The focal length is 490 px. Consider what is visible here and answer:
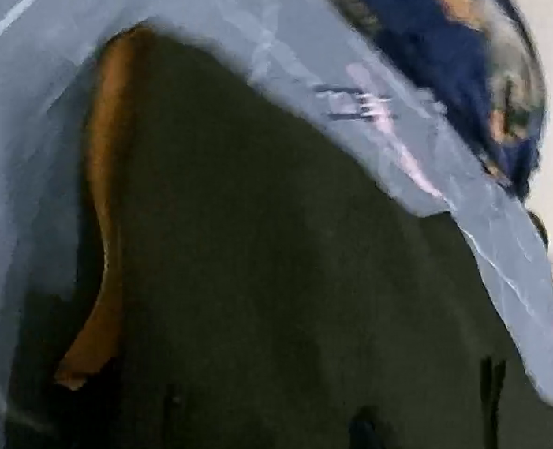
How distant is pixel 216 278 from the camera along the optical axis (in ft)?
0.445

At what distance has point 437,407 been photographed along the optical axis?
9.51 inches

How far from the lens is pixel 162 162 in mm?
136

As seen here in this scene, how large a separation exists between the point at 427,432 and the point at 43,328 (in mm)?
198

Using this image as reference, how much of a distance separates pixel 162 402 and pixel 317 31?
32.6 cm

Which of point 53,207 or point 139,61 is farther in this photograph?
point 139,61

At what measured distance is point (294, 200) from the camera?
17.1 cm

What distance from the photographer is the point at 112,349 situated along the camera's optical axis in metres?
0.111

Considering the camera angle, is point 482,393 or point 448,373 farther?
point 482,393

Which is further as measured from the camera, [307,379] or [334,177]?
[334,177]

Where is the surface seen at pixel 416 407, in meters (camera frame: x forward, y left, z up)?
(0.220, -0.071, -0.088)

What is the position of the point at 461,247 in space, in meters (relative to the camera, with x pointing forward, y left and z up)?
(0.347, -0.140, -0.014)

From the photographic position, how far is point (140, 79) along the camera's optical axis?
0.468ft

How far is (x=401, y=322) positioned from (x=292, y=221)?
0.093m

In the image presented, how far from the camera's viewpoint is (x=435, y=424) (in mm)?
236

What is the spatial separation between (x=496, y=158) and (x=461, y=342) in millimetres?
413

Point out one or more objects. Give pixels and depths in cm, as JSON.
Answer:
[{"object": "pants", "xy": [278, 320], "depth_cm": 14.8}]

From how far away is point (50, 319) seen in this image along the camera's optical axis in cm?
11.2
